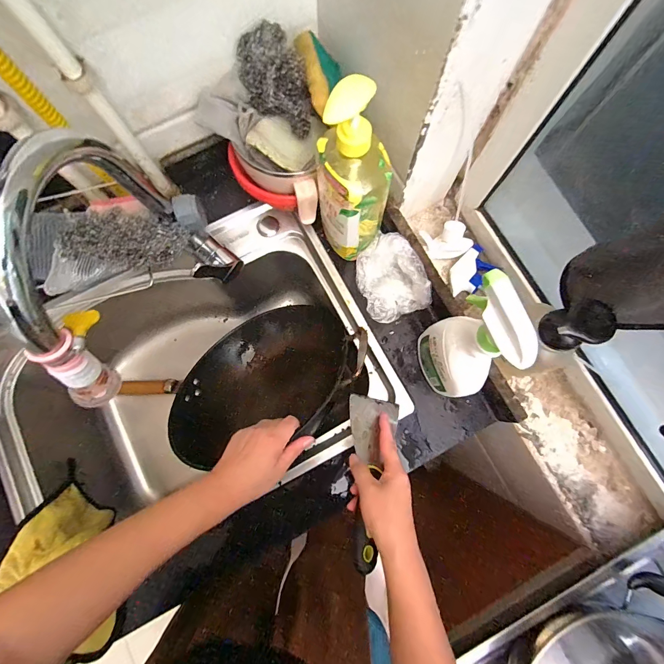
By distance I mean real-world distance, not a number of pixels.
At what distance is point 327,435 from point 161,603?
13.18 inches

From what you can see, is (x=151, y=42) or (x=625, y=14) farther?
(x=151, y=42)

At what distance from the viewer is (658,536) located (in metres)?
0.42

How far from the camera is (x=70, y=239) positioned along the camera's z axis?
1.193 ft

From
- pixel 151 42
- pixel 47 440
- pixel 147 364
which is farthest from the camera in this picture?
pixel 147 364

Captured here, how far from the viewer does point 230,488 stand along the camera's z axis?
0.37 meters

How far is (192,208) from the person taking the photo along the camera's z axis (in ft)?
1.33

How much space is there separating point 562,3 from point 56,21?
471 millimetres

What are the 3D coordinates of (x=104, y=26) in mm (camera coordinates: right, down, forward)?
(-242, -325, 358)

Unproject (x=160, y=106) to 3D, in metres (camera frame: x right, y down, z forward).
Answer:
(-0.240, -0.314, 0.469)

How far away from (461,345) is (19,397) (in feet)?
2.19

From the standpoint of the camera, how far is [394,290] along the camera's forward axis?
525 millimetres

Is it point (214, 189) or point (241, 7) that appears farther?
point (214, 189)

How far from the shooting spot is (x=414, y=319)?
529 millimetres

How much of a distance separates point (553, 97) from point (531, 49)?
0.162 feet

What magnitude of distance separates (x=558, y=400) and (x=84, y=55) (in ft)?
2.48

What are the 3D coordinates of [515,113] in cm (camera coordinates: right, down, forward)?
(20.7, -24.7, 37.9)

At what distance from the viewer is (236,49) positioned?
17.28 inches

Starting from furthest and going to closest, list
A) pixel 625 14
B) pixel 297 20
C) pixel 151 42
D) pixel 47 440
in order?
1. pixel 47 440
2. pixel 297 20
3. pixel 151 42
4. pixel 625 14

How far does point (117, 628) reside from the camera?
0.45 meters

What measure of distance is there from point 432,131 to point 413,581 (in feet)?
1.55

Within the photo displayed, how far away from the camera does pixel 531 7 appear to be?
28.4cm

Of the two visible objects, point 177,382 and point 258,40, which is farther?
point 177,382
